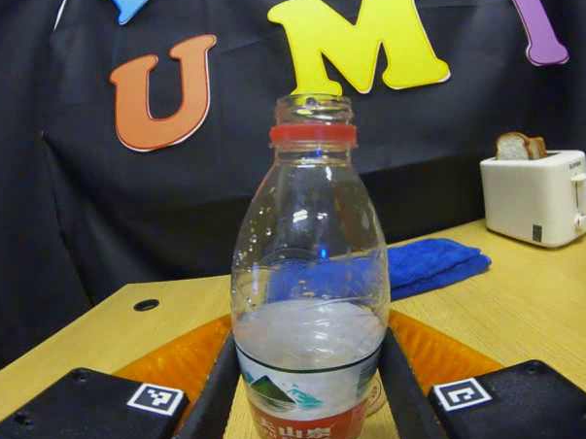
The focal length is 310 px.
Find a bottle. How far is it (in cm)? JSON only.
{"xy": [311, 292], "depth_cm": 9.3}
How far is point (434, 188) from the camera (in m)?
0.598
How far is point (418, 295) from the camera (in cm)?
37.4
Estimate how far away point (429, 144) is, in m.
0.581
